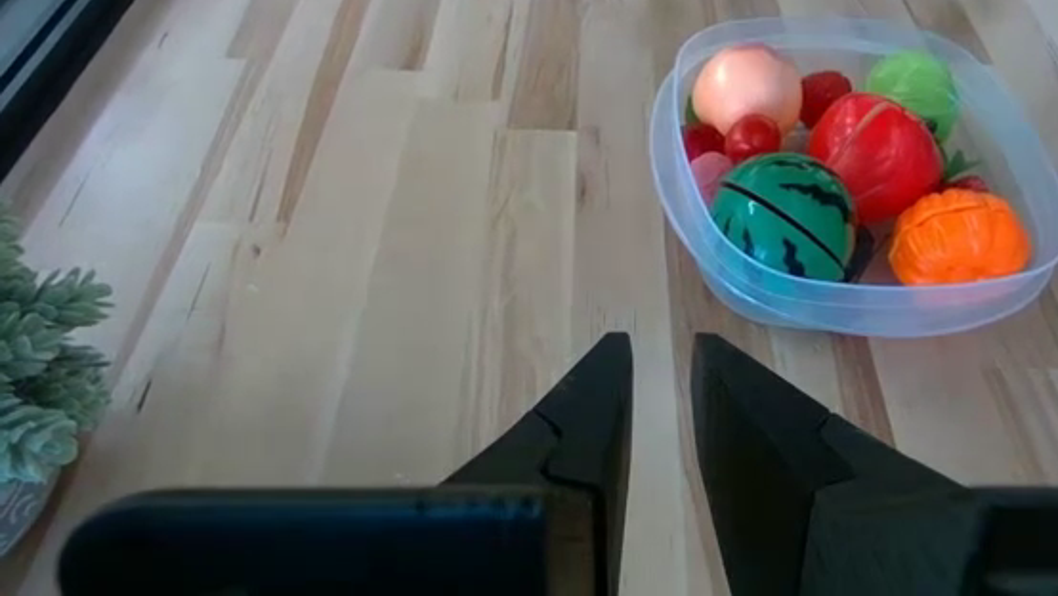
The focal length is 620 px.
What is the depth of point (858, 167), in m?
0.26
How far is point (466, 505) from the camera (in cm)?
3.5
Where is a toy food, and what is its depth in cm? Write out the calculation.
Pixel: (961, 243)
Edge pixels: (955, 189), (961, 281)
Apparent size = sqrt((961 - 955)^2 + (281 - 189)^2) = 92 px
Real size ≈ 3.7 cm
Depth = focal length * real size / apparent size = 620 * 3.7 / 92 = 24.9 cm
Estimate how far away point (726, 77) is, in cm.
29.0
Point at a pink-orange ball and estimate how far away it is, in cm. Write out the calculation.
Pixel: (749, 81)
Edge pixels: (694, 88), (801, 88)
Apparent size = 801 - 694 = 107 px
Real size ≈ 5.1 cm
Depth = focal length * real size / apparent size = 620 * 5.1 / 107 = 29.6 cm
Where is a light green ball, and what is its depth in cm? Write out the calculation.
Pixel: (909, 79)
Edge pixels: (881, 60), (958, 113)
Apparent size = sqrt((958 - 881)^2 + (113 - 60)^2) = 93 px
Real size ≈ 4.6 cm
Depth = focal length * real size / apparent size = 620 * 4.6 / 93 = 30.7 cm
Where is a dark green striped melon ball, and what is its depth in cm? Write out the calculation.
Pixel: (783, 205)
Edge pixels: (720, 189), (854, 233)
Apparent size = sqrt((854 - 720)^2 + (233 - 189)^2) = 141 px
Real size ≈ 5.7 cm
Depth = focal length * real size / apparent size = 620 * 5.7 / 141 = 25.1 cm
